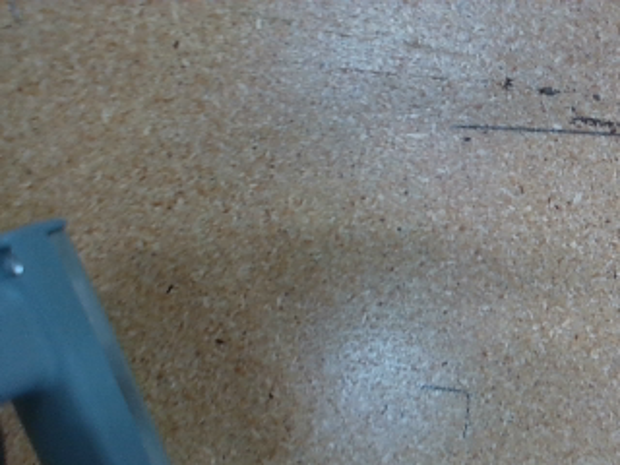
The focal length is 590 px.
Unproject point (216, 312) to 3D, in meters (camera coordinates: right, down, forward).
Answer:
(-0.034, 0.027, 0.193)

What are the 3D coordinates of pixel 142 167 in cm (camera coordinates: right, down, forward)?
(-5.6, -2.0, 18.9)

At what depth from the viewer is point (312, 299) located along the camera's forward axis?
19.2cm

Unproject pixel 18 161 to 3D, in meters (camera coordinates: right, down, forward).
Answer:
(-0.096, -0.022, 0.189)

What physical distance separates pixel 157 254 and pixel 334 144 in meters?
0.067

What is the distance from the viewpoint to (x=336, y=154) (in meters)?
0.187

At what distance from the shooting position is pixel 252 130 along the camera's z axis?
7.37 inches

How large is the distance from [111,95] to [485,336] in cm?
14.1

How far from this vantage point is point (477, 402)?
7.66 inches

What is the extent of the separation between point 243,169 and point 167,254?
0.121 feet

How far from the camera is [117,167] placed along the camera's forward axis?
7.44 inches

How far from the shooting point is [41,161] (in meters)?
0.189

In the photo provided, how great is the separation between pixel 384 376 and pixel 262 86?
101 millimetres

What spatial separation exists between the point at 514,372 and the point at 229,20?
0.144 metres

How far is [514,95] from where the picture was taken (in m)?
0.185

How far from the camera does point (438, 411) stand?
19.5 cm

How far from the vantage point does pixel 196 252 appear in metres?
0.192

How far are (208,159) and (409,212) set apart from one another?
0.217 feet
